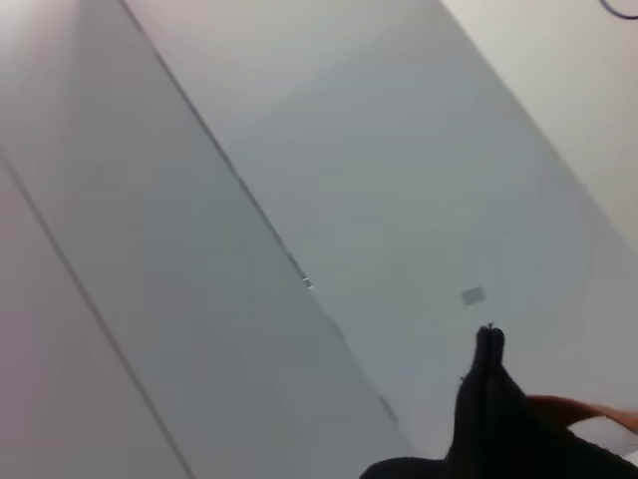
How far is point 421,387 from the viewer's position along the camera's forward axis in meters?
0.874

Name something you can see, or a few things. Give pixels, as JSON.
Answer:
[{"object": "bag", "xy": [493, 424]}]

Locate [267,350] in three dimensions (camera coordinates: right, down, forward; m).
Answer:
(-0.056, 0.135, 0.756)

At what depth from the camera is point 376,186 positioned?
2.902 feet

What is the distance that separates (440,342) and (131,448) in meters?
0.476

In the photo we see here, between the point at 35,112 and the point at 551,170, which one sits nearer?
the point at 35,112

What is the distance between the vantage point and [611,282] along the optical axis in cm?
79.2

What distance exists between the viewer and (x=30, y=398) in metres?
0.487

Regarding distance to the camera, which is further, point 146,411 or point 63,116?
point 63,116

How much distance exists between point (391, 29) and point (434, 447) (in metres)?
0.598

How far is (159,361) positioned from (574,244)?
0.545 metres

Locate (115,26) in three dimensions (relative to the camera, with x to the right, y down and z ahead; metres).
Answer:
(-0.293, -0.321, 0.911)

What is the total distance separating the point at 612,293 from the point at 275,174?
19.53 inches

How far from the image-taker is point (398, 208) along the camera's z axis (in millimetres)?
876

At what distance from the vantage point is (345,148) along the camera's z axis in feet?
2.943

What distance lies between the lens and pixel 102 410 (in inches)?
20.84

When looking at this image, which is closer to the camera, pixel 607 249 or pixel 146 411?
pixel 146 411

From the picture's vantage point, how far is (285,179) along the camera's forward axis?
0.927 meters
